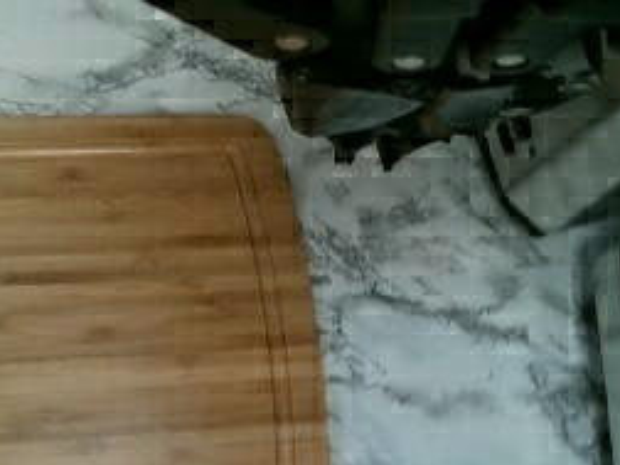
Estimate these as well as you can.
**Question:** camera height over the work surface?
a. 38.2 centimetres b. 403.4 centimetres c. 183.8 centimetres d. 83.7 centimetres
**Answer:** a

